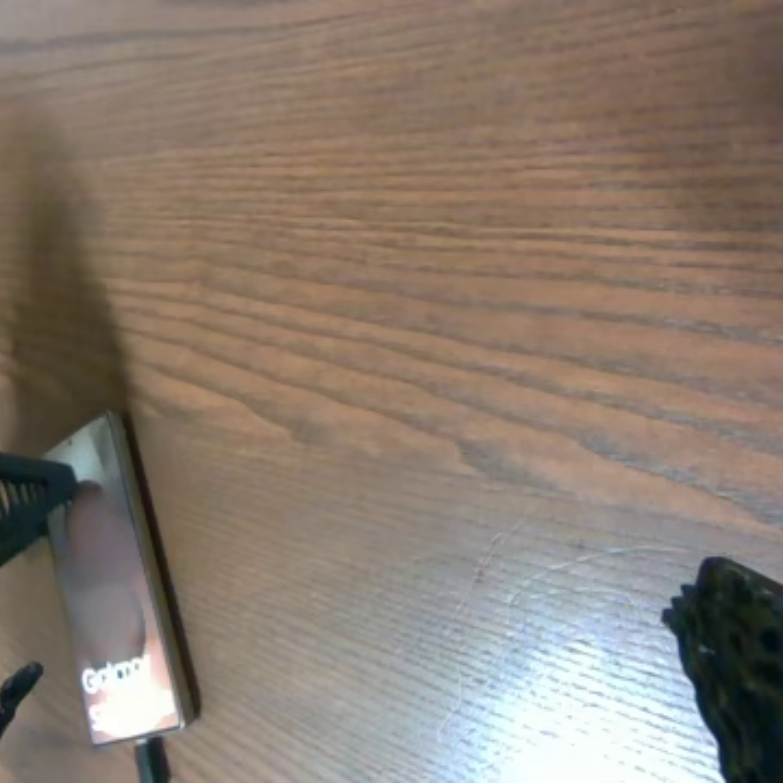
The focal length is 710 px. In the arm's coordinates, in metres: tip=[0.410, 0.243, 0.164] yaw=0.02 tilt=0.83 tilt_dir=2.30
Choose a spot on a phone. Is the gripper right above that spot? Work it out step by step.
Phone: pixel (129, 655)
Going straight down, the gripper lands at: (613, 563)
Gap right in the picture ≈ -0.232 m
Gap up in the picture ≈ -0.056 m
Picture right, in the arm's axes = (cos(yaw), sin(yaw)) = (cos(0.02), sin(0.02)) = (1.000, 0.020)
Picture up, in the arm's axes = (-sin(yaw), cos(yaw)) = (-0.020, 1.000)
Move = gap right × picture right + gap up × picture up = -0.232 × (1.000, 0.020) + (-0.056) × (-0.020, 1.000) = (-0.231, -0.061) m
Goal = tip + move = (0.410, 0.243) + (-0.231, -0.061) = (0.179, 0.182) m
Length of the move = √((-0.231)² + (-0.061)²) = 0.239 m
Lined up (within 0.02 m)? 0.239 ≥ 0.02, so no
